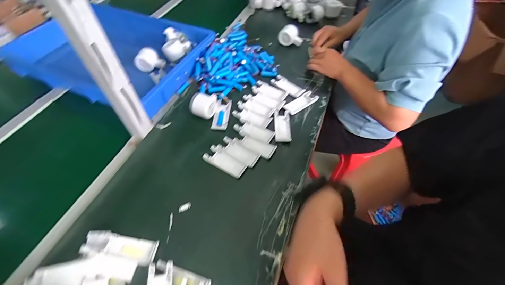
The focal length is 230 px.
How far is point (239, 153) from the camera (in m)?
0.561
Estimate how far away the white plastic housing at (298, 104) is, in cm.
67.0
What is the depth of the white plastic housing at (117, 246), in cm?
42.6
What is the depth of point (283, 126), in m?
0.614
